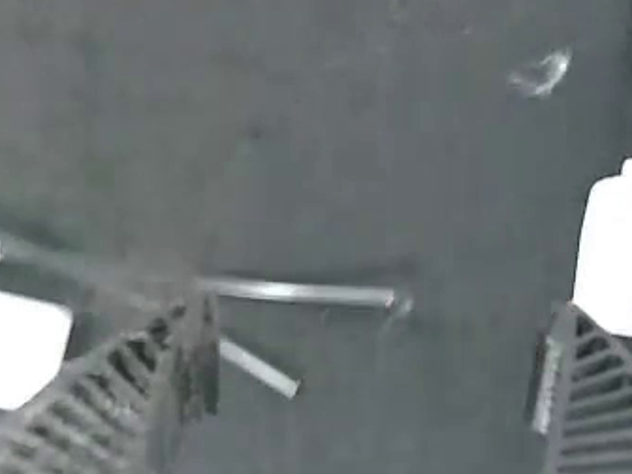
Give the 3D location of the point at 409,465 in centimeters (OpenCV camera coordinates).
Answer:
(3.0, 7.4, 28.6)

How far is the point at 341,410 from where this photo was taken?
0.28 meters

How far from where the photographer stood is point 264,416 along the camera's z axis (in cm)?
28.2

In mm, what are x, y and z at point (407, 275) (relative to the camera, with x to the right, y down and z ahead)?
(30, 13, 286)

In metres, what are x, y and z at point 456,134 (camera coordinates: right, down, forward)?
(0.047, -0.034, 0.287)

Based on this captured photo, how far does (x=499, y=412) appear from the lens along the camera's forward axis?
288 mm

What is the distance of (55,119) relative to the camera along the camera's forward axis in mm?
275

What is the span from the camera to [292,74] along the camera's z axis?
0.926ft

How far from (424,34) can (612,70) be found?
65 mm

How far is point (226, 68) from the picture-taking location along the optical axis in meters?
0.28

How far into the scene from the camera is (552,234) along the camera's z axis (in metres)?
0.29

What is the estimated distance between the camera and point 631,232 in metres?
0.28

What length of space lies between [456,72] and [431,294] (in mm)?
75

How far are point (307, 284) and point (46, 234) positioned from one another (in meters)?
0.09

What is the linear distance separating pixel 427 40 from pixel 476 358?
10.7 cm

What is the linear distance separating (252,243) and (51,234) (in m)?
0.07

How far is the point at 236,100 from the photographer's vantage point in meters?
0.28

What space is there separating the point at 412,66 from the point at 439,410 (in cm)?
11.4
